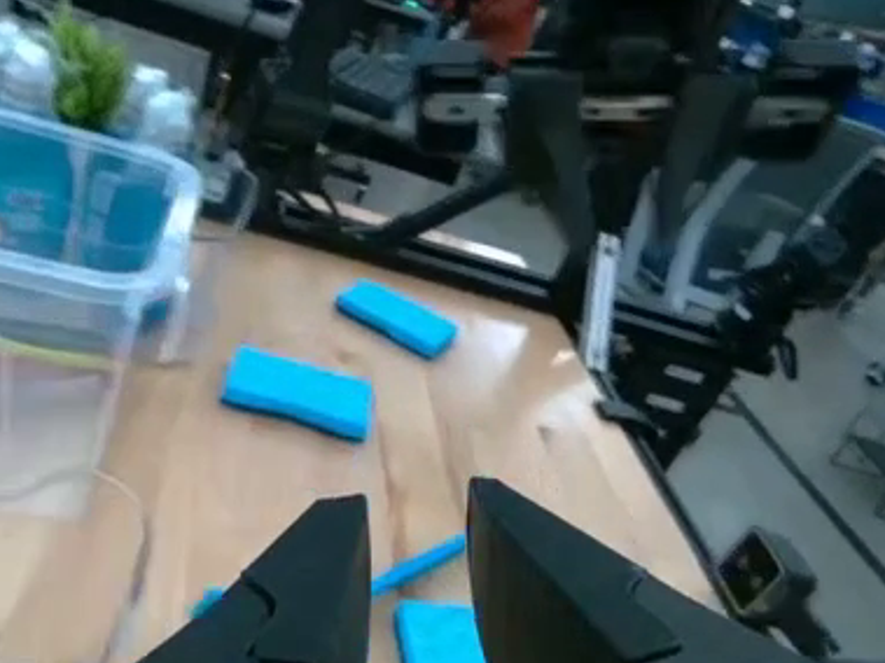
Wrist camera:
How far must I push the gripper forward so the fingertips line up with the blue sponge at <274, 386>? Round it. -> 40 centimeters
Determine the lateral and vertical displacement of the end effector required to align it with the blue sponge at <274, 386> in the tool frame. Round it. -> 6 centimeters left, 13 centimeters down
